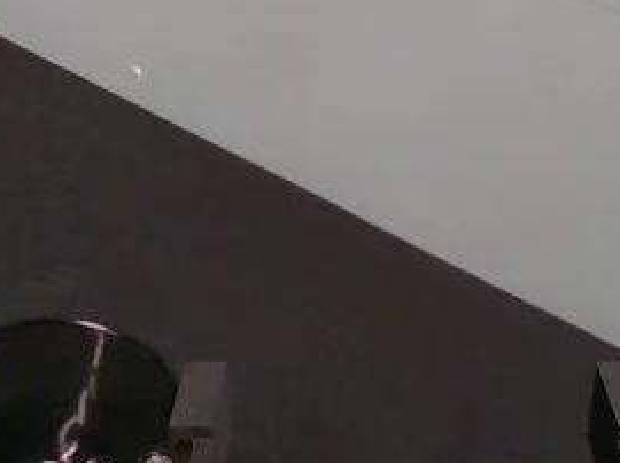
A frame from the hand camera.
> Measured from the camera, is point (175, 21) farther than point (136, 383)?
yep
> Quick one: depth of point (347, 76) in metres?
0.435 m
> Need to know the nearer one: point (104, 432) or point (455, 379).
point (104, 432)
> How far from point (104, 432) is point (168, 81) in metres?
0.235 m
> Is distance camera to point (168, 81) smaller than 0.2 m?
nope
